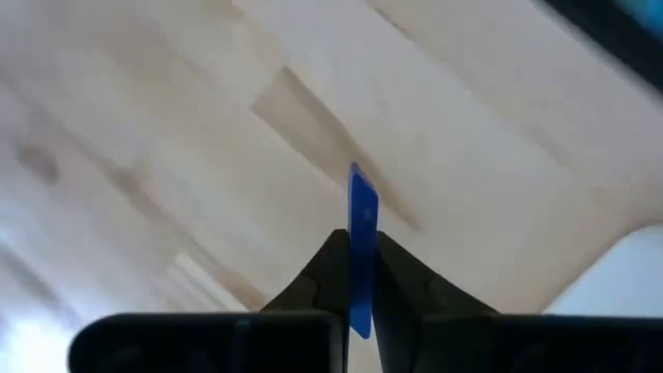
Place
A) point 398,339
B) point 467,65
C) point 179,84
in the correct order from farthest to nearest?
point 179,84 → point 467,65 → point 398,339

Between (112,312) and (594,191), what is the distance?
0.943 ft

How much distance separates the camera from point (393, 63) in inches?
6.74

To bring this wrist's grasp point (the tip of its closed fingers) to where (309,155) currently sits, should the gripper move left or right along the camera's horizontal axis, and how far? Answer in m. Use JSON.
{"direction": "left", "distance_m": 0.024}

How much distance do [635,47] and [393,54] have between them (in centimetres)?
11.0

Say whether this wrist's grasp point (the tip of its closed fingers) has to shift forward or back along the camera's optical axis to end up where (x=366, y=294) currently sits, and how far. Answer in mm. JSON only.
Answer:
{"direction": "back", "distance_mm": 18}

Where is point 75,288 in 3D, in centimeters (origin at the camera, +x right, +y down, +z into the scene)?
(-17.1, 6.5, 21.9)

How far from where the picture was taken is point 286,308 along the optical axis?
0.195ft

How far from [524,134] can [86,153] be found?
0.25 meters

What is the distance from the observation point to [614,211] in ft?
0.53

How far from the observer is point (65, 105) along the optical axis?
20.5 cm

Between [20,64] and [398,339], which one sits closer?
[398,339]

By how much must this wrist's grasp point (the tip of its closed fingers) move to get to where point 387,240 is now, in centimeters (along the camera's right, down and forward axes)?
(0.5, -0.4, -1.4)

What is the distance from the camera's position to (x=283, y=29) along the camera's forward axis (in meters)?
0.18

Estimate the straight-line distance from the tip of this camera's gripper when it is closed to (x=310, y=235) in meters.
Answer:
0.08

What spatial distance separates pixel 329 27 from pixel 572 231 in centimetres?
16.1

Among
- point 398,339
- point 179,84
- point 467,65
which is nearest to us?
point 398,339

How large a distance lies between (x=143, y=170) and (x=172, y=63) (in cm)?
6.5

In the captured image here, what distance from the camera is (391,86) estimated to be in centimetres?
17.2

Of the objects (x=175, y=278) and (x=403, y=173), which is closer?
(x=403, y=173)

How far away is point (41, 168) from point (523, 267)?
0.29 meters

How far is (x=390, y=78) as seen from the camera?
172 millimetres

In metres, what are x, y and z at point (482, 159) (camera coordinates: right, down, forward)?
(0.075, -0.015, 0.169)

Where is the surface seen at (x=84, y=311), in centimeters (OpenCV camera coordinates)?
(-16.5, 8.1, 22.0)

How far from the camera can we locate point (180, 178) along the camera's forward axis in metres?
0.20

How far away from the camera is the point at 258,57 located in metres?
0.18
